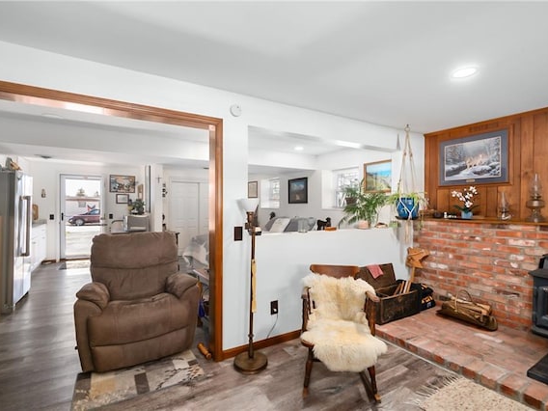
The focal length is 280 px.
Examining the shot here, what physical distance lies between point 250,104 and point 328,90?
0.72 m

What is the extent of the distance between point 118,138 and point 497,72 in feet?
14.7

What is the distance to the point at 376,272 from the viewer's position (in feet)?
11.2

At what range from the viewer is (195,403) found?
1923 mm

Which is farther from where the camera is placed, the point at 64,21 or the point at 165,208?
the point at 165,208

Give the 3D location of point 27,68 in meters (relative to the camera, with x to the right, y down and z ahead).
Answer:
(-1.61, -0.90, 1.85)

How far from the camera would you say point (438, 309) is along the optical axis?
349 cm

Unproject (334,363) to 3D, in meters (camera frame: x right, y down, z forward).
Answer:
(0.39, 1.03, 1.85)

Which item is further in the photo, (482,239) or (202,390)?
(482,239)

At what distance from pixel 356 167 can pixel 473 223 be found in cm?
231

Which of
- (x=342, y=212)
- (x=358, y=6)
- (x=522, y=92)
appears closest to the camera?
(x=358, y=6)

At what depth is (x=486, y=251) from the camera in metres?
3.21

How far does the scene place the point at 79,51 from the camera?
6.23 feet

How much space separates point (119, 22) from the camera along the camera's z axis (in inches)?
63.0

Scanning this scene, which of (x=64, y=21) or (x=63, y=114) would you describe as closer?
(x=64, y=21)

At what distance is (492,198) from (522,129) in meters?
0.79

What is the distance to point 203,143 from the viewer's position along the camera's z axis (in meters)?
4.81

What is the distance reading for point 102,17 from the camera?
156 cm

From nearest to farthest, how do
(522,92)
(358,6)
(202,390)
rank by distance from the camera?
(358,6) → (202,390) → (522,92)

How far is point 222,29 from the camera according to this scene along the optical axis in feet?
5.41

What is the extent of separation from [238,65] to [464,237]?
125 inches

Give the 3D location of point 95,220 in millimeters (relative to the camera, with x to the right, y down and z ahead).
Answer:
(-4620, 385, 7296)

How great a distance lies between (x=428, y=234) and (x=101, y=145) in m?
4.71
